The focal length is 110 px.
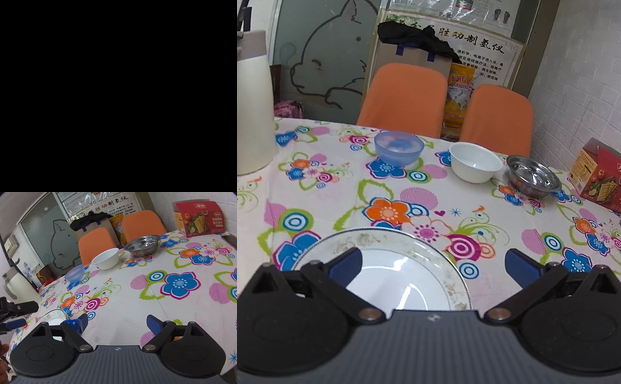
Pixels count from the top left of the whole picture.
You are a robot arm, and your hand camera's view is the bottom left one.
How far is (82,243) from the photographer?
0.96 m

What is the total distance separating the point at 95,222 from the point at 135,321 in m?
1.24

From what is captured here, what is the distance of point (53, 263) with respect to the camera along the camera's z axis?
5.260 ft

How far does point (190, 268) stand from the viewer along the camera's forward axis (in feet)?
0.77

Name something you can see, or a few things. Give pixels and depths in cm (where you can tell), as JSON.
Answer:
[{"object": "blue bowl", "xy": [74, 273]}, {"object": "plate", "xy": [54, 316], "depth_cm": 27.0}]

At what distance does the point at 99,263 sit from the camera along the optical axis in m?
0.38

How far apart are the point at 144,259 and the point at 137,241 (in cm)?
12.2

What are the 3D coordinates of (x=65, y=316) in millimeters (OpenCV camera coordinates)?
(-125, 64, 230)

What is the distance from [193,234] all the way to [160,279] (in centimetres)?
32.0

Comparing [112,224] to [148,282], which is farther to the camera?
[112,224]

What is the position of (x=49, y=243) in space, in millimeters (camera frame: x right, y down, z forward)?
(-1095, -714, 1393)

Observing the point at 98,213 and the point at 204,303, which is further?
the point at 98,213

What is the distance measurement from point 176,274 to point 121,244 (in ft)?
3.69

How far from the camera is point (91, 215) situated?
1.08 meters

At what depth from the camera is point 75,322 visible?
0.10 meters

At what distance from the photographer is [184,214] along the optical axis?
1.012ft

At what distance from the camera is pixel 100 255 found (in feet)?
1.51
